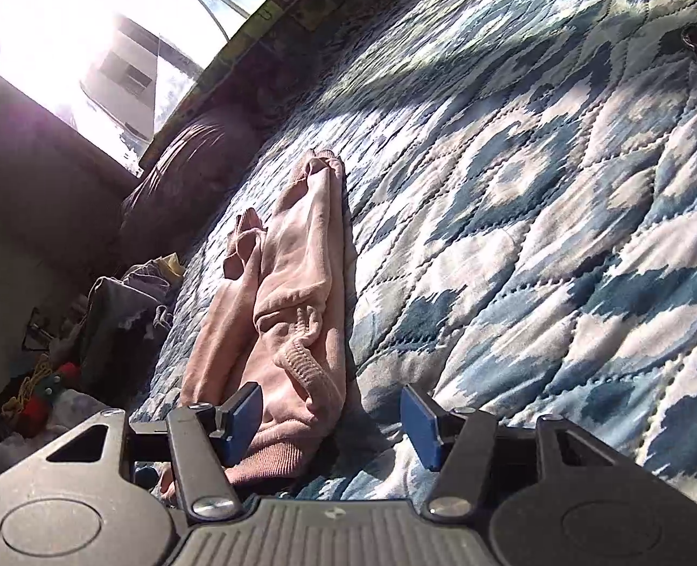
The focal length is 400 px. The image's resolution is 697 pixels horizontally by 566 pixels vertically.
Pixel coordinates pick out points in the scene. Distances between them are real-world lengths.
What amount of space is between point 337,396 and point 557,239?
4.45 inches

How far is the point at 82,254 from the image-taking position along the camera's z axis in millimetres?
2046

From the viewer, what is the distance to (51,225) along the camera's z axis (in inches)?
75.50

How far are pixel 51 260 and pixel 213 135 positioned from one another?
1.59m

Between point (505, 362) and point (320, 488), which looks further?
point (320, 488)

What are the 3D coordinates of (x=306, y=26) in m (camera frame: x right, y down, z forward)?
(-0.173, -1.132, 1.502)

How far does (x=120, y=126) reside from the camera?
1.67 metres

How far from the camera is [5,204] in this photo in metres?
1.78

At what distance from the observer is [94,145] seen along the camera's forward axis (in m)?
1.72

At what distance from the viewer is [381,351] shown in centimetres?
18.2

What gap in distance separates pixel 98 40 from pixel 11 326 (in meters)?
1.56

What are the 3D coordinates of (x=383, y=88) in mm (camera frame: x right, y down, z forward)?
(48, -259, 490)

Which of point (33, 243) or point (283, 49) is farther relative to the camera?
point (33, 243)

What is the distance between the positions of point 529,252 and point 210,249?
2.534 feet

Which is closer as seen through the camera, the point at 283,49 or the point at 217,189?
the point at 217,189

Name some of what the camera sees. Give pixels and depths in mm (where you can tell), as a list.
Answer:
- bedspread (551, 226): 142 mm
- bright window (83, 38)

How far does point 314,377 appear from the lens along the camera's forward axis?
0.17m

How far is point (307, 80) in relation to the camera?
157.5cm
